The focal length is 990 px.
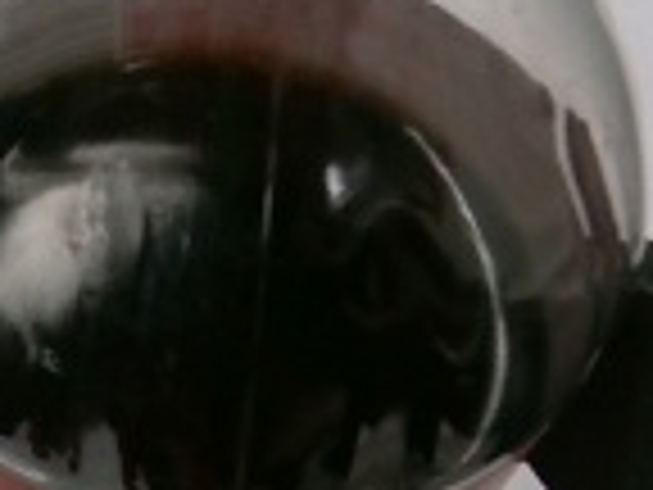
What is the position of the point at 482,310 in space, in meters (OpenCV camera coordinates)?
(0.011, 0.005, 0.075)

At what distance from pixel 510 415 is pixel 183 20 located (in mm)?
38

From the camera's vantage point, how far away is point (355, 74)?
6.9 cm

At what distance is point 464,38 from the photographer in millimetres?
72

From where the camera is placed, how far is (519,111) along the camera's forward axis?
76 mm

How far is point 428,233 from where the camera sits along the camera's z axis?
0.072 m

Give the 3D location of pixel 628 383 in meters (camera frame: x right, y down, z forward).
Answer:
(0.027, 0.013, 0.098)

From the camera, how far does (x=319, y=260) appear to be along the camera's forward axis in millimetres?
69

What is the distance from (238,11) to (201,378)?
25 mm

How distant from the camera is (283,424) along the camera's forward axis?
7.0cm

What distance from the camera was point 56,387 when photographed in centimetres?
6.8

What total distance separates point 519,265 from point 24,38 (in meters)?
0.040

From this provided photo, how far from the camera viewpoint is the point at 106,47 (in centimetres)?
6.8

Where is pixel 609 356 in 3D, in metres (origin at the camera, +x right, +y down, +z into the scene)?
(0.026, 0.011, 0.101)

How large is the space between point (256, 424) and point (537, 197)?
0.028 metres

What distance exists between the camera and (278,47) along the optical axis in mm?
68

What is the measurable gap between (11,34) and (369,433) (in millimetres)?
39
